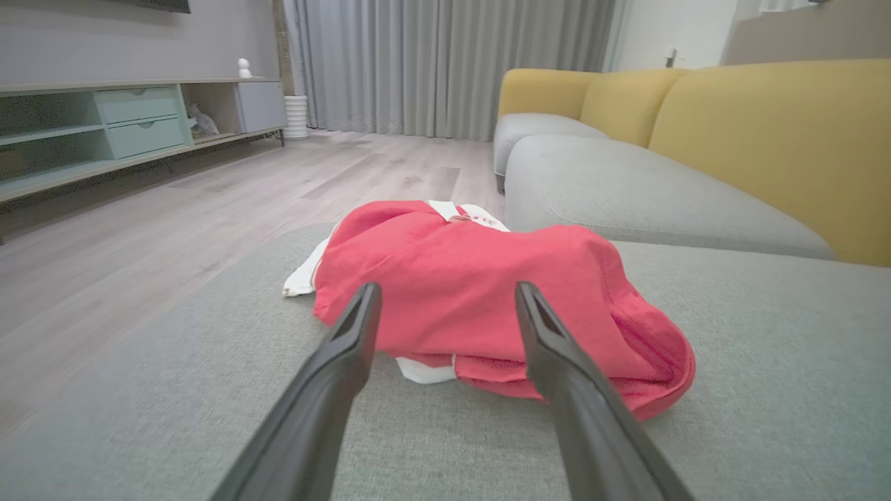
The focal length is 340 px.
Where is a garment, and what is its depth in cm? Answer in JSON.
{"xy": [481, 291], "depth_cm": 19.1}
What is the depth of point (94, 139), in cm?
139.9
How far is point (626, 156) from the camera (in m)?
1.04
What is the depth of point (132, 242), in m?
1.18
